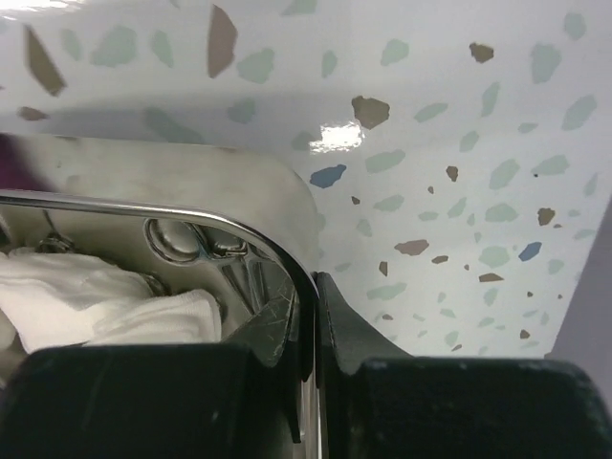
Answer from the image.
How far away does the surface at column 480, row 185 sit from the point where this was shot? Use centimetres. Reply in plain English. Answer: The distance from the camera to the surface at column 480, row 185 is 21.0 centimetres.
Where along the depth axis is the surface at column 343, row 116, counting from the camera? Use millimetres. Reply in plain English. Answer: Relative to the camera, the surface at column 343, row 116 sits at a depth of 180 millimetres.
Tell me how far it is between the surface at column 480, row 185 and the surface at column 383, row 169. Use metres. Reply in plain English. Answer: The surface at column 480, row 185 and the surface at column 383, row 169 sit about 0.058 metres from each other.
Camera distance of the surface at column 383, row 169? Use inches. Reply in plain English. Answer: Seen from the camera, the surface at column 383, row 169 lies at a depth of 7.8 inches.
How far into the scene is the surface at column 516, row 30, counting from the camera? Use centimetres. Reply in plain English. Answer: The camera sees the surface at column 516, row 30 at a depth of 16.8 centimetres.
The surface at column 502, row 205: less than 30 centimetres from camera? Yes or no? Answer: yes
